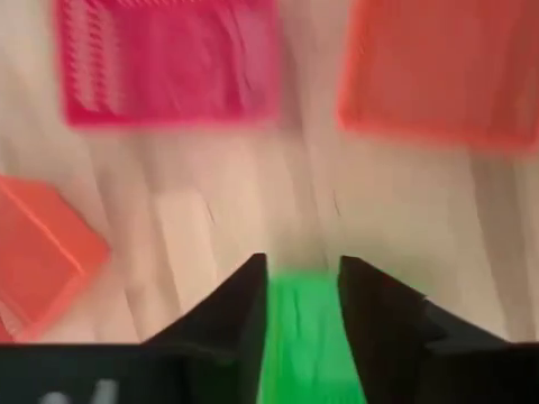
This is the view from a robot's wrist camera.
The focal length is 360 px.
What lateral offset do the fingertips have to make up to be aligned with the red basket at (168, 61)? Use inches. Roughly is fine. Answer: Just about 4 inches left.
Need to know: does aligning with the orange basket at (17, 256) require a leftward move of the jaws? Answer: Yes
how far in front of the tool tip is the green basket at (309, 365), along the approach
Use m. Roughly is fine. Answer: That'd be 0.14 meters.
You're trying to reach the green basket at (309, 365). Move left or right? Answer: Hmm, right.
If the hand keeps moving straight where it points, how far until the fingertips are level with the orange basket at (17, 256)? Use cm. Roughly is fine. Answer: About 20 centimeters, forward only.
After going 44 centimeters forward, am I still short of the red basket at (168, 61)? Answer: No
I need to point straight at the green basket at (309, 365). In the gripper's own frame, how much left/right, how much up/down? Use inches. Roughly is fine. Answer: The alignment correction needed for the green basket at (309, 365) in the gripper's frame is 1 inch right and 7 inches down.
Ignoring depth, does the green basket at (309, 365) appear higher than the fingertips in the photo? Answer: No.
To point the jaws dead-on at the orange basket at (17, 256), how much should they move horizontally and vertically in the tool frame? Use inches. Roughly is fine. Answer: The gripper should go 10 inches left and 4 inches down.
